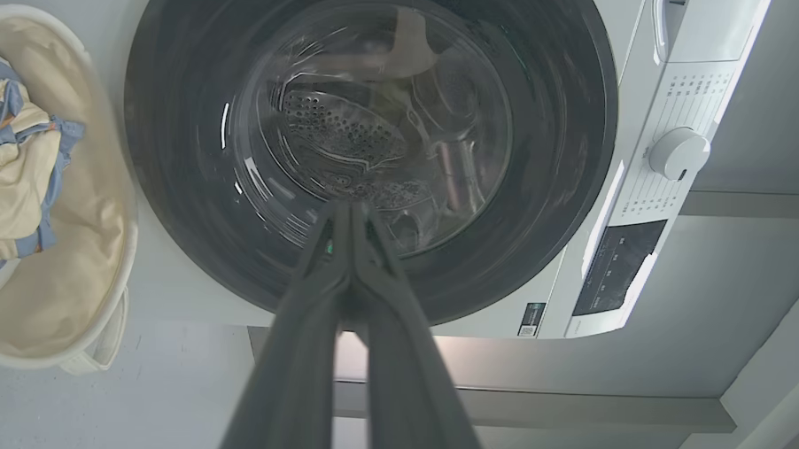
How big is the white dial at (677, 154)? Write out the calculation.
Real size ≈ 5.2 cm
Edges: (662, 174), (696, 132)
Apparent size = √((696 − 662)² + (174 − 132)²) = 54 px
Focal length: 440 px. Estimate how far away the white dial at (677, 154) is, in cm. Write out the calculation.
Distance = focal length × real size ÷ apparent size = 440 × 5.2 ÷ 54 = 42.4 cm
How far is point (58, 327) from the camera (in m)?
0.410
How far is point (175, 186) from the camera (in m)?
0.475
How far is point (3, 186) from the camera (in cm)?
36.3
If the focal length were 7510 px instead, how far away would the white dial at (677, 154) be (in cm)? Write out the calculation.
Distance = focal length × real size ÷ apparent size = 7510 × 5.2 ÷ 54 = 723.2 cm
